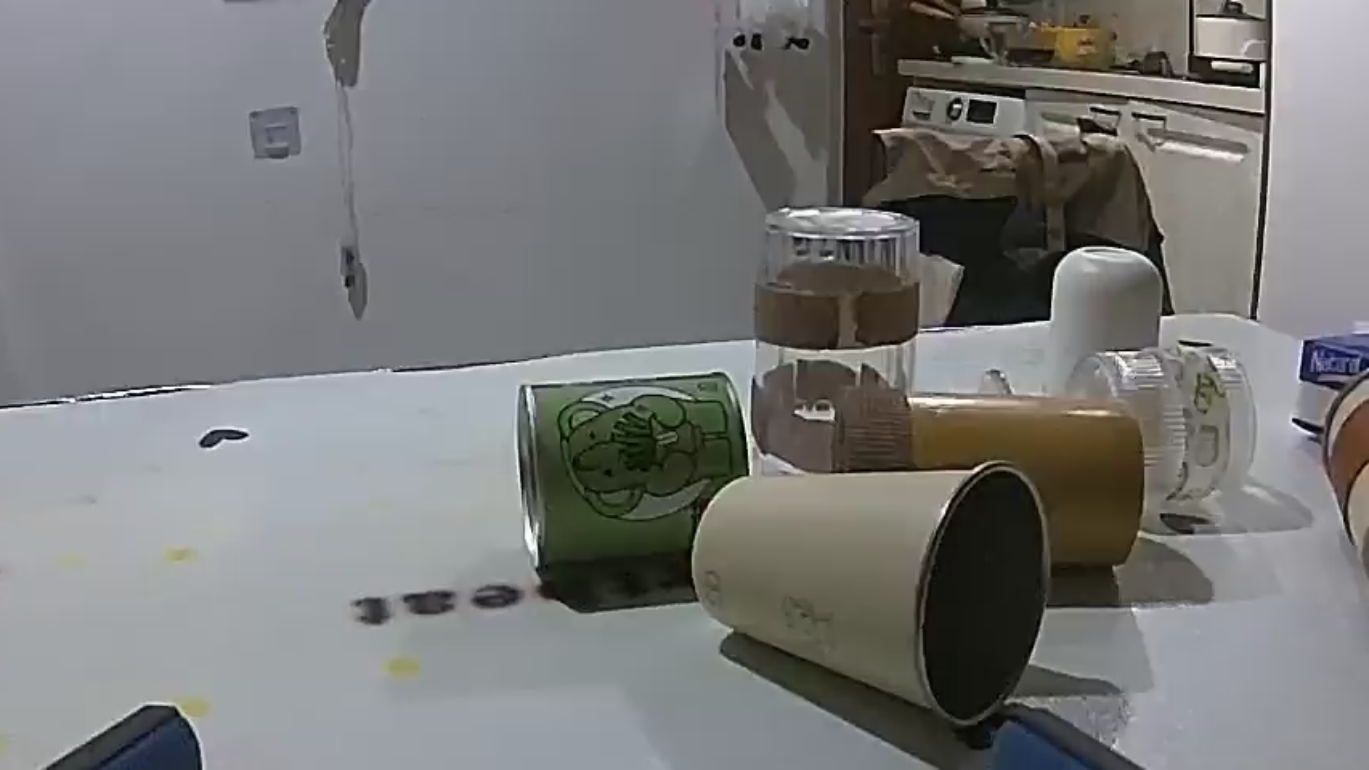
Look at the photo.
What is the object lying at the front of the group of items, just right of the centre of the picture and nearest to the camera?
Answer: A cream-coloured cup.
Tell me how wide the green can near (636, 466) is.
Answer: 8.7 centimetres.
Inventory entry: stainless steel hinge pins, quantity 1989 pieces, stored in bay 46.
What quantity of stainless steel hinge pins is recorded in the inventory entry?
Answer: 1989 pieces.
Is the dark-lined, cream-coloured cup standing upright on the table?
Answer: No, it is lying on its side.
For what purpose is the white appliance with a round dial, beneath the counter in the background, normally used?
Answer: Washing clothes.
